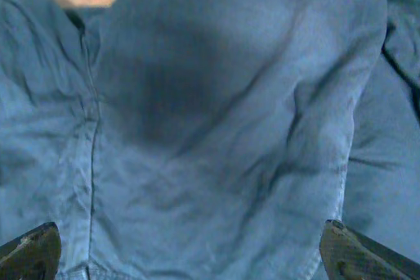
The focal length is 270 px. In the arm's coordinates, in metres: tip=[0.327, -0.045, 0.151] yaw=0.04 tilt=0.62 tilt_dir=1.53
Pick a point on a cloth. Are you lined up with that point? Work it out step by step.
Cloth: pixel (198, 147)
Going straight down, the gripper lands at: (178, 215)
Offset right in the picture ≈ 0.020 m
Offset up in the picture ≈ 0.065 m
Picture right, in the arm's axes = (cos(yaw), sin(yaw)) = (cos(0.04), sin(0.04)) = (0.999, 0.040)
Picture up, in the arm's axes = (-sin(yaw), cos(yaw)) = (-0.040, 0.999)
Move = offset right × picture right + offset up × picture up = 0.020 × (0.999, 0.040) + 0.065 × (-0.040, 0.999) = (0.017, 0.066) m
Goal = tip + move = (0.327, -0.045) + (0.017, 0.066) = (0.344, 0.021) m
Length of the move = √(0.017² + 0.066²) = 0.068 m
Lined up (within 0.02 m)? 0.068 ≥ 0.02, so no
